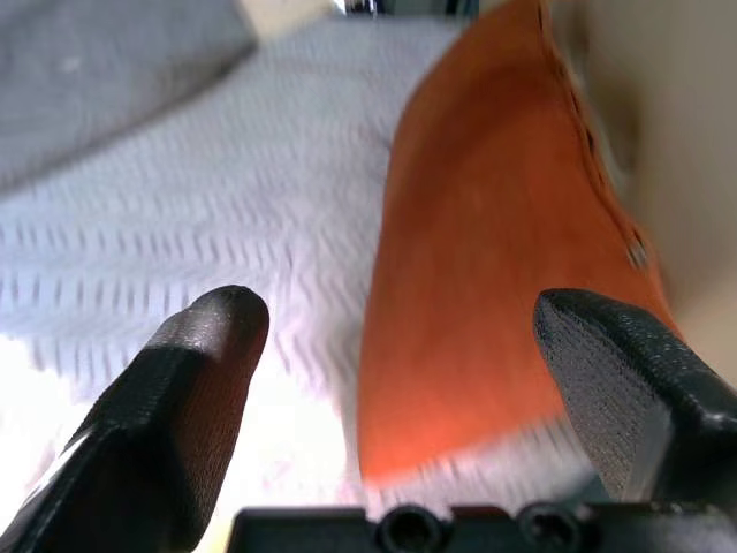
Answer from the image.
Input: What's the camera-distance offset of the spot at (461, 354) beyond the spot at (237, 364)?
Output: around 18.4 cm
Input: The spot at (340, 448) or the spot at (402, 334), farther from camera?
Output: the spot at (340, 448)
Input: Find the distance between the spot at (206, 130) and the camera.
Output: around 64.3 cm
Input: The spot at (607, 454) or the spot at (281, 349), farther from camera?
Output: the spot at (281, 349)
